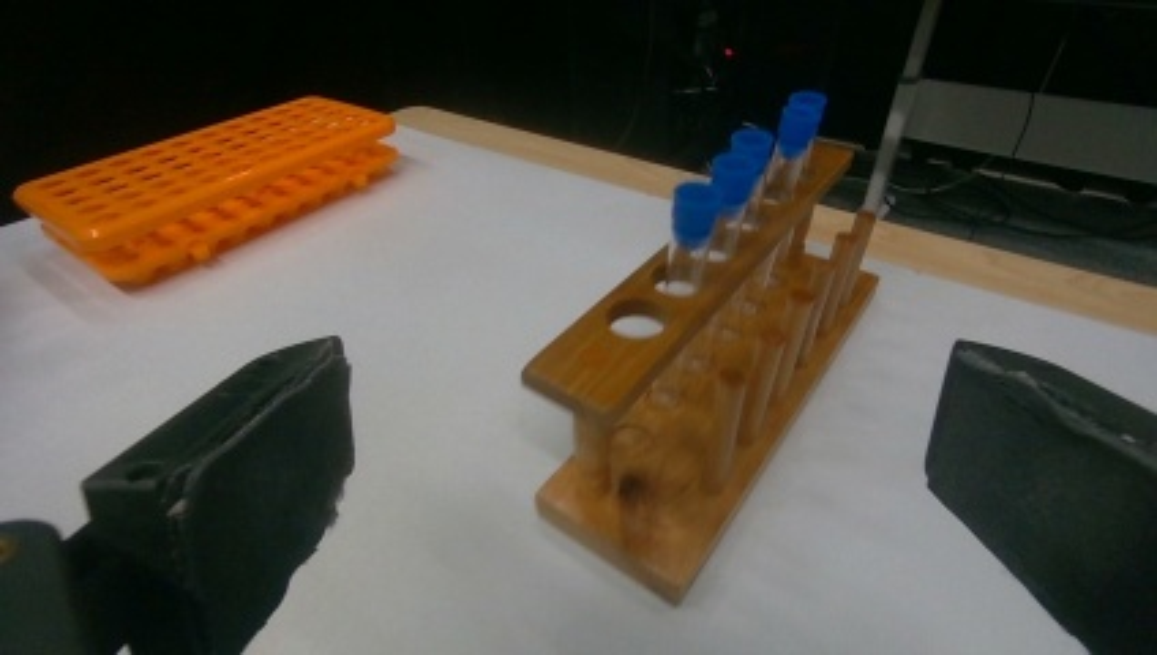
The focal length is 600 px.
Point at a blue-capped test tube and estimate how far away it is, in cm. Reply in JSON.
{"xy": [697, 200], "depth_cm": 20.1}
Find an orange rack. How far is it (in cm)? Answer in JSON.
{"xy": [145, 211], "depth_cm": 37.6}
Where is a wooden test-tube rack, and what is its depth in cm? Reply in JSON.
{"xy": [645, 495], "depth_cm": 23.6}
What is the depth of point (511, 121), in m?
1.662
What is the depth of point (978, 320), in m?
0.339
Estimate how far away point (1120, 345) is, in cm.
31.8
